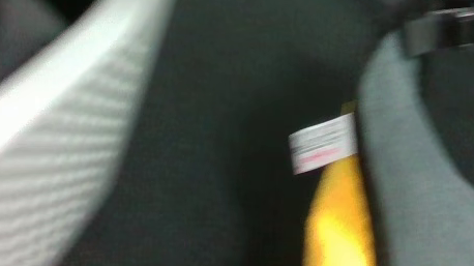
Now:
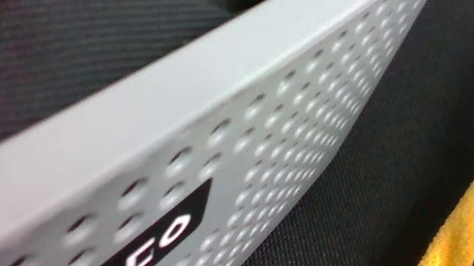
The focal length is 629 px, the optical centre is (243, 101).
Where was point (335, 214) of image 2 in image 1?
[107, 240]
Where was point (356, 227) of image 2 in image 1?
[127, 248]
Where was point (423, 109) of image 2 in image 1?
[187, 127]
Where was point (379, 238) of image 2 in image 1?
[148, 254]
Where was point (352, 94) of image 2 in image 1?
[84, 151]
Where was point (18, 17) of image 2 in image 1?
out of view
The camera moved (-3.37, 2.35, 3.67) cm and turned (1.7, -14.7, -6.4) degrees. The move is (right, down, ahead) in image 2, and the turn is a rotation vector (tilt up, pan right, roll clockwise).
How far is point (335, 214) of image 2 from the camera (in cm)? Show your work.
Same point in image 1: (107, 240)
Lens distortion: small
With the camera's turn undone = (107, 240) rotated by (-1.7, 14.7, 6.4) degrees = (254, 249)
Disparity in x = 254 - 335 = -81 px
Pixels from centre = 254 - 243 = 11 px
Depth = (focal length * move right - pixels from centre * move ahead) / disparity = (629 * (-3.37) - 11 * 3.67) / (-81) = (-2119.73 - 40.37) / (-81) = -2160.1 / (-81) = 26.7 cm
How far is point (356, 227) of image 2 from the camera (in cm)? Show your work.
Same point in image 1: (127, 248)
Lens distortion: small
With the camera's turn undone = (127, 248) rotated by (-1.7, 14.7, 6.4) degrees = (273, 260)
Disparity in x = 273 - 356 = -83 px
Pixels from centre = 273 - 243 = 30 px
Depth = (focal length * move right - pixels from centre * move ahead) / disparity = (629 * (-3.37) - 30 * 3.67) / (-83) = (-2119.73 - 110.1) / (-83) = -2229.83 / (-83) = 26.9 cm
